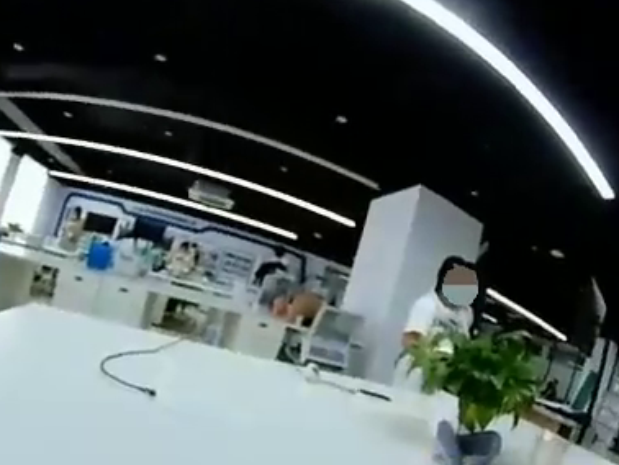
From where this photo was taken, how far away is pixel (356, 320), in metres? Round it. About 2.94 metres.
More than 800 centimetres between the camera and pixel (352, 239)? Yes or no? No.
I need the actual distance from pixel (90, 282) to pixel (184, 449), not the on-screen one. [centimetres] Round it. About 230 centimetres.
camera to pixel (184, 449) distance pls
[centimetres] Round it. About 38 centimetres.
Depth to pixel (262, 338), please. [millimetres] About 2576 millimetres.
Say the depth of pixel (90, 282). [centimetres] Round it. About 217 centimetres.
